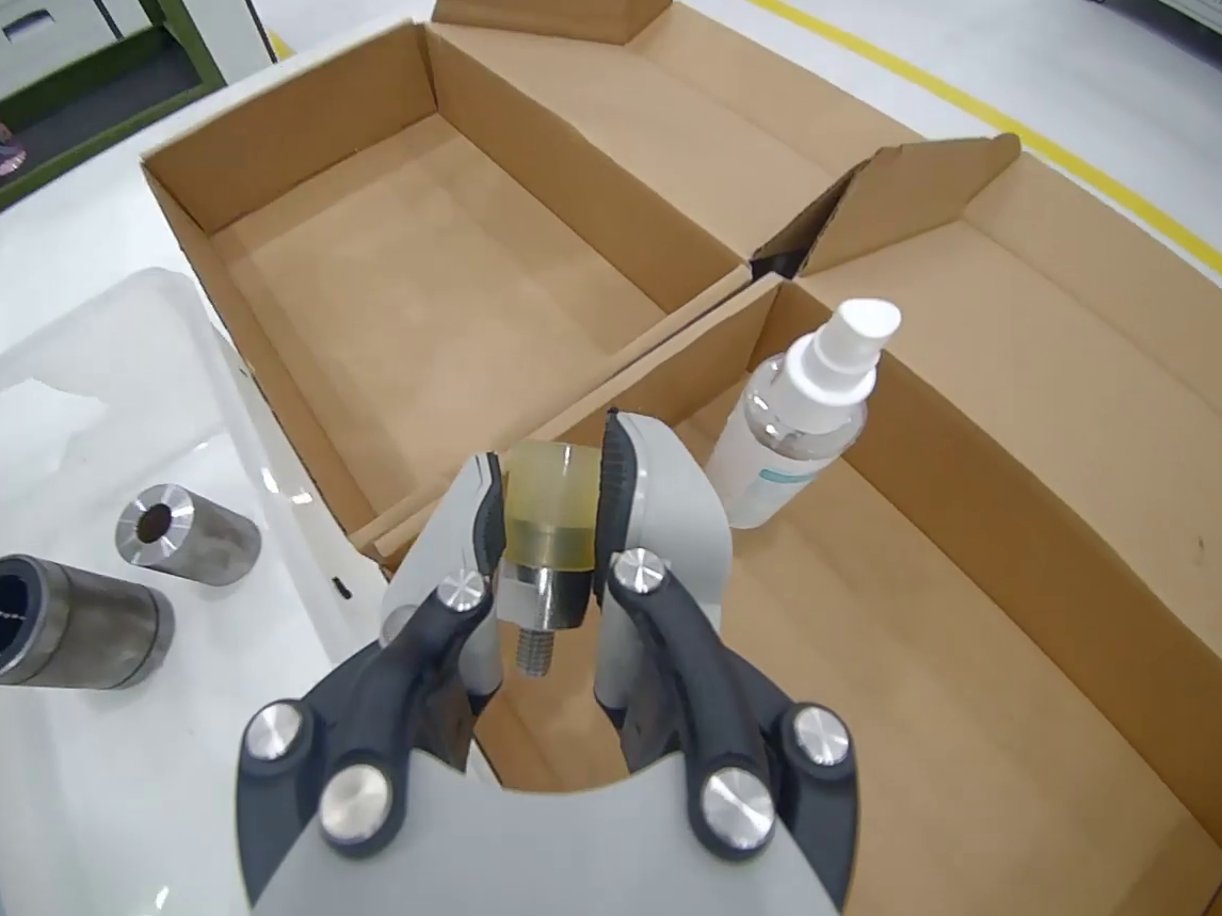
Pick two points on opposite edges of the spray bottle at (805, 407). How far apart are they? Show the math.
Physical span ≈ 4.0 cm
Edges: (762, 361), (845, 450)
Span in the image = √((845 - 762)² + (450 - 361)²) = 122 px
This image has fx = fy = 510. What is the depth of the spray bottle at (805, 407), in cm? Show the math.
Depth = focal length × physical span / span in the image = 510 × 4.0 / 122 = 16.7 cm
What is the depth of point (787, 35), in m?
1.523
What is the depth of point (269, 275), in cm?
34.4
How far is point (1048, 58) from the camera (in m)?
1.472
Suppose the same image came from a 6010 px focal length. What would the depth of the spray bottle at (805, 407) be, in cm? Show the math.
Depth = focal length × physical span / span in the image = 6010 × 4.0 / 122 = 197.0 cm
